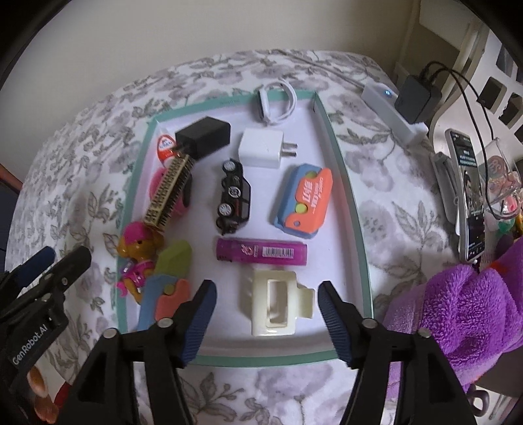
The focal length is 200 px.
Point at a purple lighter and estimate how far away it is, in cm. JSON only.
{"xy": [261, 253], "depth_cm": 17.0}
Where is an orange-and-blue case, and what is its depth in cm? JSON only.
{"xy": [304, 199], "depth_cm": 17.1}
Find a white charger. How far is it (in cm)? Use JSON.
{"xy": [261, 149], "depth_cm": 18.5}
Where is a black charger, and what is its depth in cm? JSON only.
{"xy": [203, 136], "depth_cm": 17.9}
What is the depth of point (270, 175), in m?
0.20
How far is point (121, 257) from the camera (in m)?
0.16
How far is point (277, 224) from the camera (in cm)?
17.5
